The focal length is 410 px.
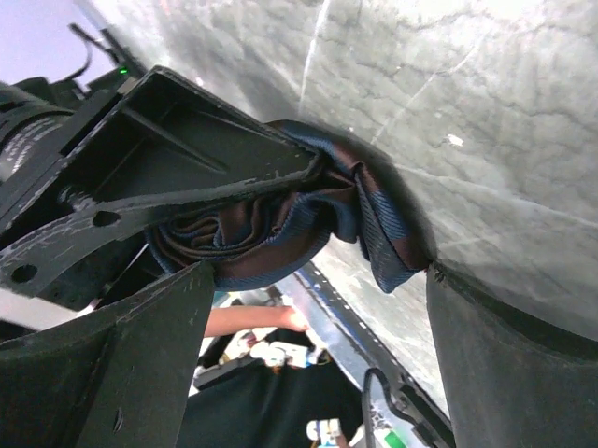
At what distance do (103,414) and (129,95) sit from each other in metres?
0.125

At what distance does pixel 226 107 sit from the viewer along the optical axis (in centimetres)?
15.9

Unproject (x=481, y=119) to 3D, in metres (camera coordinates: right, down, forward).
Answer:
(0.039, -0.022, 0.082)

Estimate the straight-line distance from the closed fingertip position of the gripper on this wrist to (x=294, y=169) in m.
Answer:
0.039

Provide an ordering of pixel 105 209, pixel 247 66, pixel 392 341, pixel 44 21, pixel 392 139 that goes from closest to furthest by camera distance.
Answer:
pixel 392 139 → pixel 105 209 → pixel 247 66 → pixel 392 341 → pixel 44 21

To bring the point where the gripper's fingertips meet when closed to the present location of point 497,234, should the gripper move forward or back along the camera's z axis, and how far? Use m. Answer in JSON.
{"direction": "back", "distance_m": 0.048}

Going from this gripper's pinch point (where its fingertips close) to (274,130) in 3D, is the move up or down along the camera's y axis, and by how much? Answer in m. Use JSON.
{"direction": "up", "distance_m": 0.054}

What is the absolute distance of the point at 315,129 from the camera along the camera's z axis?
0.152m

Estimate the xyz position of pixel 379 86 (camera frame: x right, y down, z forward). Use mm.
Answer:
(22, -37, 107)

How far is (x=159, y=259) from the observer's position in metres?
0.169

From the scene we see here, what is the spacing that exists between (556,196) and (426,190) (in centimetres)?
4.5

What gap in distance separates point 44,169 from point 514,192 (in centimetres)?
16.0

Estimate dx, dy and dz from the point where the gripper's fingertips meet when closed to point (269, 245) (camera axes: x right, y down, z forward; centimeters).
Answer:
(-1.8, -1.0, 0.2)

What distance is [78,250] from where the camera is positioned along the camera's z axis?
151mm

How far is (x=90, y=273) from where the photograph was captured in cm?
17.3

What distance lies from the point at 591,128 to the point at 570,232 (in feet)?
0.086

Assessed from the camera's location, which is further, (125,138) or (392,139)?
(125,138)

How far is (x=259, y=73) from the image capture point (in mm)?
181

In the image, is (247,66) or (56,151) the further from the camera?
(247,66)

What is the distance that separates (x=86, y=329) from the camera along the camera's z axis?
0.290 feet

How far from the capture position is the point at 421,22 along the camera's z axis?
0.080m

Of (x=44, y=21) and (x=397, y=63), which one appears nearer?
(x=397, y=63)

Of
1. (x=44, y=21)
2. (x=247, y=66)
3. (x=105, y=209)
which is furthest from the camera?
(x=44, y=21)

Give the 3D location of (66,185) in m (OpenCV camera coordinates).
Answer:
(-0.086, -0.014, 0.158)

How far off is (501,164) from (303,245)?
8.3 centimetres

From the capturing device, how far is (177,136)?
16.5 centimetres
